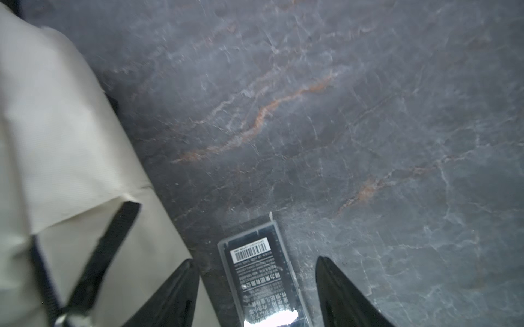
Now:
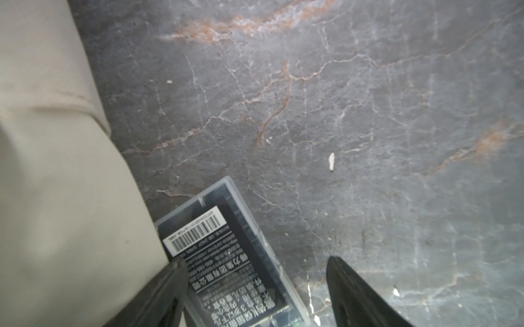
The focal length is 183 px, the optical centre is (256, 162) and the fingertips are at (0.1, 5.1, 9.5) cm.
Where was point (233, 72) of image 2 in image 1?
[209, 174]
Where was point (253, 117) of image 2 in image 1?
[222, 197]
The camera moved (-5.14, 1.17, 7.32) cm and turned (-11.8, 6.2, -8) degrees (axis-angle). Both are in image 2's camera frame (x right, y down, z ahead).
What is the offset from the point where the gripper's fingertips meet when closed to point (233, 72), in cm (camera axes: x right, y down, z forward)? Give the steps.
In image 1: (209, 174)
Lens distortion: small, but non-square pixels can throw off triangulation
Depth by eye ~ 9.9 cm
Right of the camera ~ -1.3 cm
Down from the camera ~ -4.6 cm
From the fingertips = (right, down, depth) - fingertips = (-1.3, -4.6, 9.9) - (0.1, 5.1, 9.5) = (-1.4, -9.7, 0.4) cm
Between the fingers? no
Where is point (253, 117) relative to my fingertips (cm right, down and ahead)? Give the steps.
In image 1: (222, 197)
Lens distortion: small
Corrected for the turn = (222, 197) rotated by (11.8, -6.2, 8) degrees = (200, 153)
Shift in x = 200 - 253 = -53 px
Pixels from centre = 200 - 256 = -56 px
Depth = (focal length * move right - pixels from centre * move ahead) / shift = (183 * (-5.14) - (-56) * 7.32) / (-53) = (-940.62 - (-409.92)) / (-53) = -530.7 / (-53) = 10.0 cm
Right of the camera ~ -0.2 cm
Down from the camera ~ -2.3 cm
From the fingertips = (right, down, depth) - fingertips = (-0.2, -2.3, 10.0) - (0.1, 5.1, 9.5) = (-0.3, -7.4, 0.5) cm
Between the fingers? no
